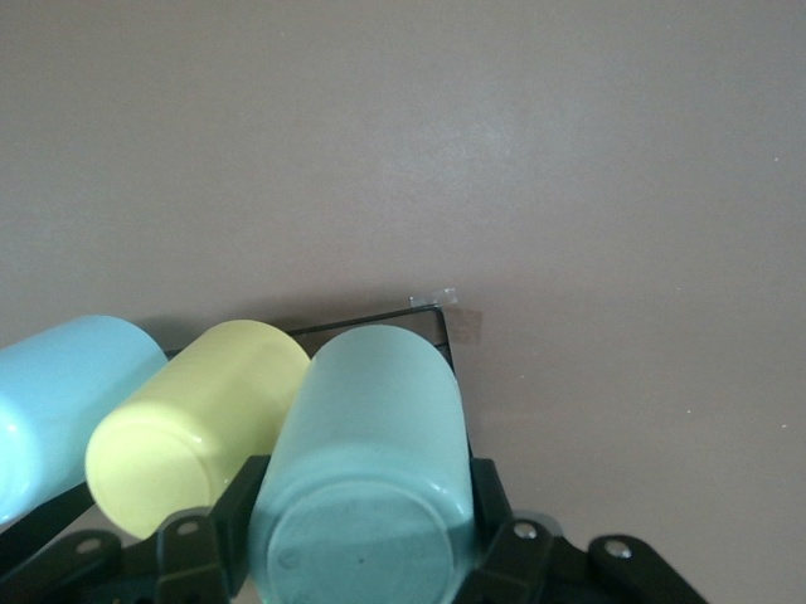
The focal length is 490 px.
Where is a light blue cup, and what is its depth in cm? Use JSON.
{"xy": [362, 516], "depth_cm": 11.2}
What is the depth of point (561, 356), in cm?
33.0
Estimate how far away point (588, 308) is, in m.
0.325
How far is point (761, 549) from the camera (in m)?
0.352
